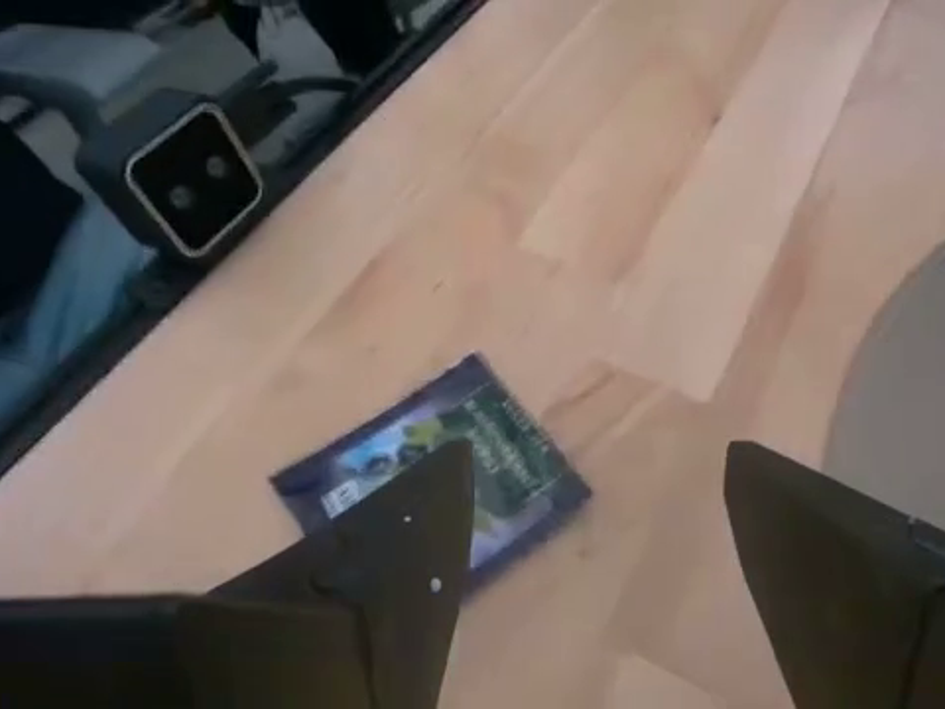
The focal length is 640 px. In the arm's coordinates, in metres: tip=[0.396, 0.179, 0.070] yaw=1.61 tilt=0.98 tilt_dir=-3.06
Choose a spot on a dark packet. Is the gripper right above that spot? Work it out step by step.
Dark packet: at (503, 442)
Spot straight below the gripper: (605, 597)
Error right in the image ≈ -0.029 m
Error up in the image ≈ 0.046 m
Image right, in the arm's axes = (cos(yaw), sin(yaw)) = (cos(1.61), sin(1.61)) = (-0.039, 0.999)
Image up, in the arm's axes = (-sin(yaw), cos(yaw)) = (-0.999, -0.039)
Move = error right · image right + error up · image up = -0.029 · (-0.039, 0.999) + 0.046 · (-0.999, -0.039) = (-0.045, -0.031) m
Target = tip + move = (0.396, 0.179) + (-0.045, -0.031) = (0.351, 0.148) m
Distance to move = √((-0.045)² + (-0.031)²) = 0.055 m
Lined up (within 0.02 m)? 0.055 ≥ 0.02, so no
